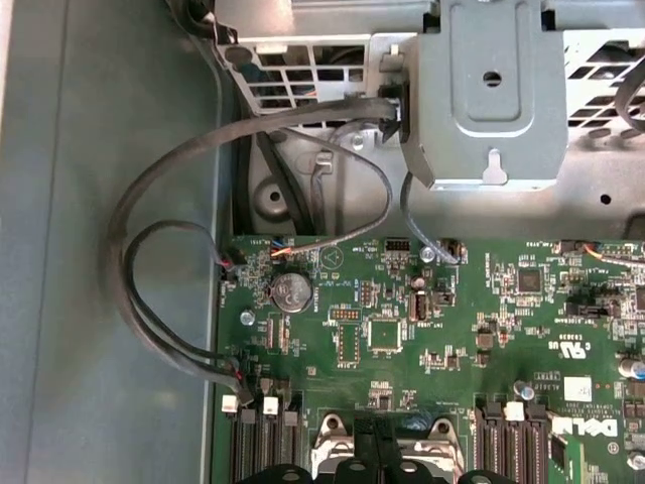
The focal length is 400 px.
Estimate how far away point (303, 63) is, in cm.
16.0
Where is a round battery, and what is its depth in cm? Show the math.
Location: (293, 292)
Edge pixels: (269, 292), (311, 292)
Apparent size = 311 - 269 = 42 px
True size ≈ 2.2 cm
Distance = focal length · true size / apparent size = 400 · 2.2 / 42 = 21.0 cm
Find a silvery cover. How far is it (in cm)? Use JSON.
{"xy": [335, 444], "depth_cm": 19.9}
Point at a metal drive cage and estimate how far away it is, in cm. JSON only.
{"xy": [494, 91], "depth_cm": 13.2}
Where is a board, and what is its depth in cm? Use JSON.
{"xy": [403, 334], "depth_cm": 20.7}
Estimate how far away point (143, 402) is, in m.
0.144
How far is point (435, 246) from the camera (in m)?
0.155
